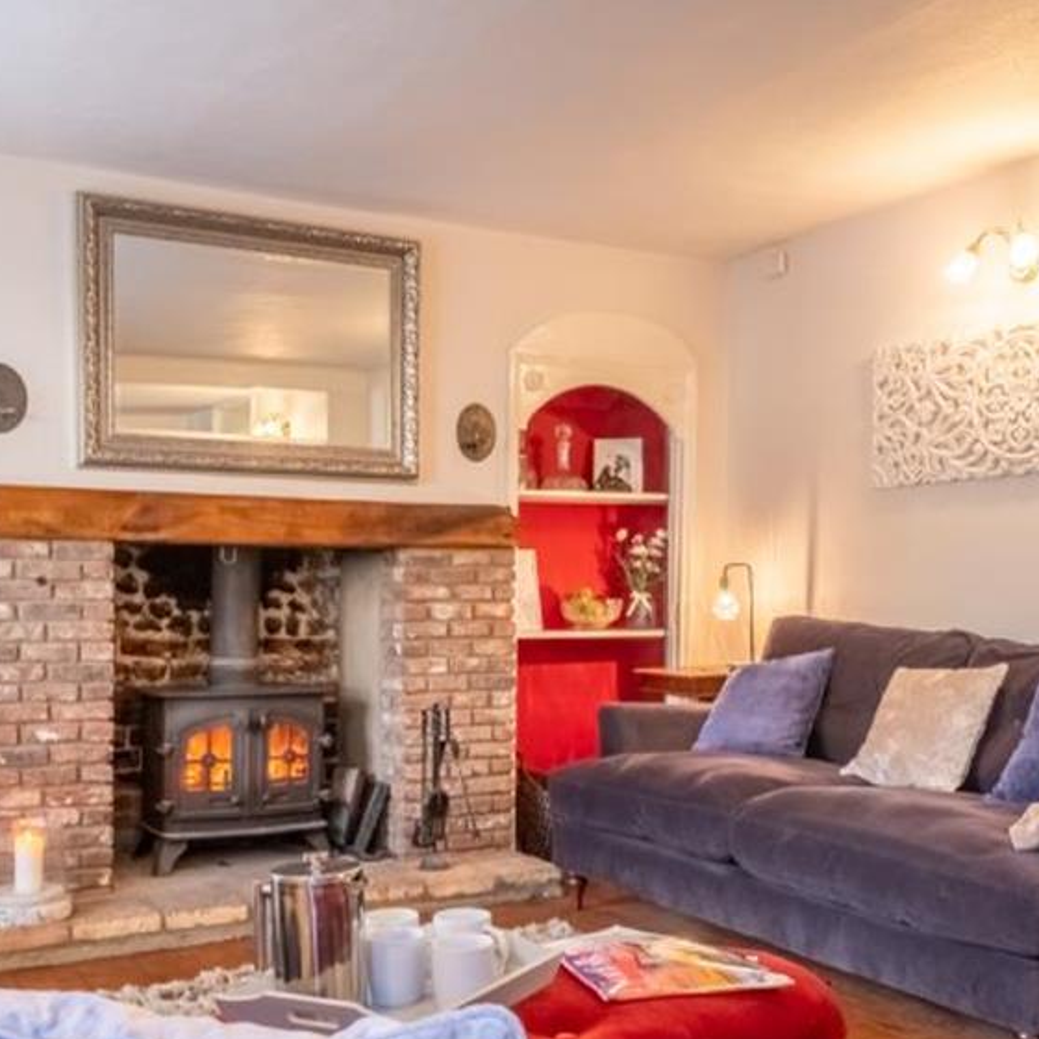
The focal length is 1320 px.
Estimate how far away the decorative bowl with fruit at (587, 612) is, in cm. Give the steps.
Opposite edges: (559, 609), (623, 609)
Physical size ≈ 27.5 cm
Size in pixels = 623 - 559 = 64 px
Depth = focal length · physical size / size in pixels = 1320 · 27.5 / 64 = 567.2 cm
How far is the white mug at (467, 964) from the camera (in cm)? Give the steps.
Opposite edges: (460, 930), (459, 1006)
Physical size ≈ 11.7 cm
Size in pixels = √((460 - 459)² + (1006 - 930)²) = 76 px
Depth = focal length · physical size / size in pixels = 1320 · 11.7 / 76 = 203.2 cm
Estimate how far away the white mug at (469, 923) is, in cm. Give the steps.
Opposite edges: (429, 922), (507, 946)
Physical size ≈ 13.5 cm
Size in pixels = √((507 - 429)² + (946 - 922)²) = 82 px
Depth = focal length · physical size / size in pixels = 1320 · 13.5 / 82 = 217.3 cm
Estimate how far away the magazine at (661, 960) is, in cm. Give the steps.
Opposite edges: (560, 954), (791, 983)
Physical size ≈ 38.8 cm
Size in pixels = √((791 - 560)² + (983 - 954)²) = 233 px
Depth = focal length · physical size / size in pixels = 1320 · 38.8 / 233 = 219.8 cm
